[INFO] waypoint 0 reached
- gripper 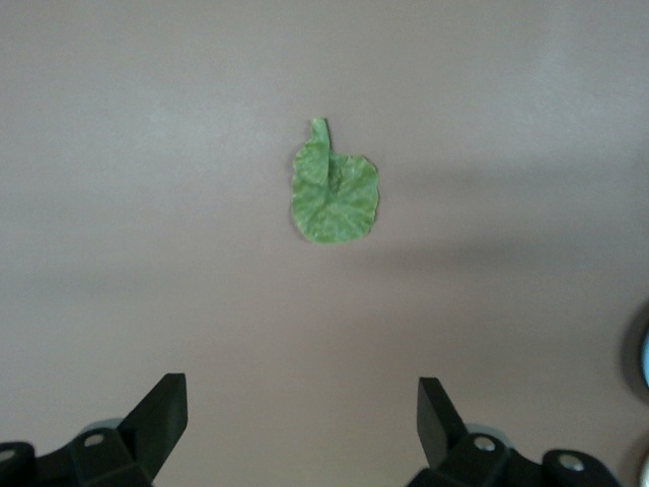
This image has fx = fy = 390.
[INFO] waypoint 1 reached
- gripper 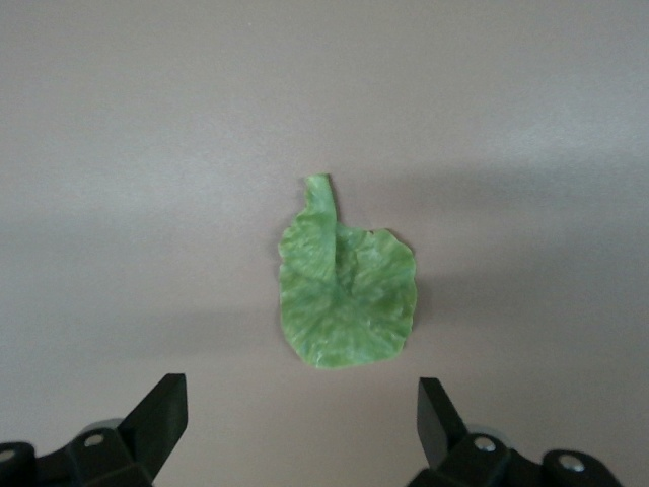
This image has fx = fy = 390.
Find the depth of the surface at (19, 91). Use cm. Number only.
29.1
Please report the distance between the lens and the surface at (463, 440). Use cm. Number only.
10.7
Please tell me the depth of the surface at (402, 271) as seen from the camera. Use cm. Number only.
29.3
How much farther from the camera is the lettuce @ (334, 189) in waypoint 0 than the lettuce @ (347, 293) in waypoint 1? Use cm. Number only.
17.0
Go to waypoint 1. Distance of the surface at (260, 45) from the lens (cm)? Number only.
27.8
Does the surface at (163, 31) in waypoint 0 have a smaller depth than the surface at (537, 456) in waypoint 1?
No
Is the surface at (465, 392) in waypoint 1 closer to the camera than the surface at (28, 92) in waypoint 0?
Yes
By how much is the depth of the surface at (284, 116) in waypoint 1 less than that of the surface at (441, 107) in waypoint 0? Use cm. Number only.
16.5
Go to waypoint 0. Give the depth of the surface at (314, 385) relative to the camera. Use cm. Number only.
53.1
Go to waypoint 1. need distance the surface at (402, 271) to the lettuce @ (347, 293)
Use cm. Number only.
4.4
